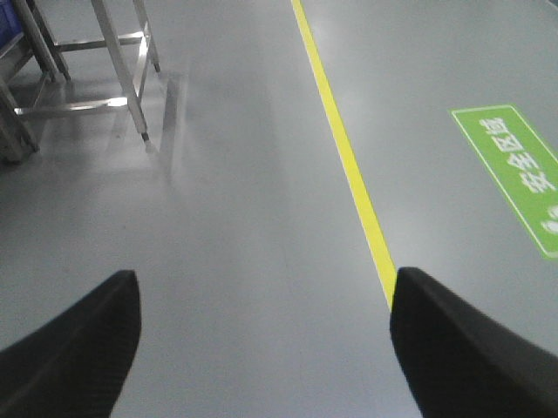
What's the z-distance of the spot at pixel (363, 388) from the camera? Use a full sentence. The estimated depth of the spot at pixel (363, 388) from the camera is 1.06 m.
What distance separates the spot at pixel (541, 217) from the camera? Use a full sentence. The distance from the camera to the spot at pixel (541, 217) is 1.40 m.
What is the distance between the spot at pixel (220, 252) and the spot at pixel (193, 370), measured point to point? Use a full sentence. In the real scene, the spot at pixel (220, 252) and the spot at pixel (193, 370) are separated by 0.37 m, point to point.
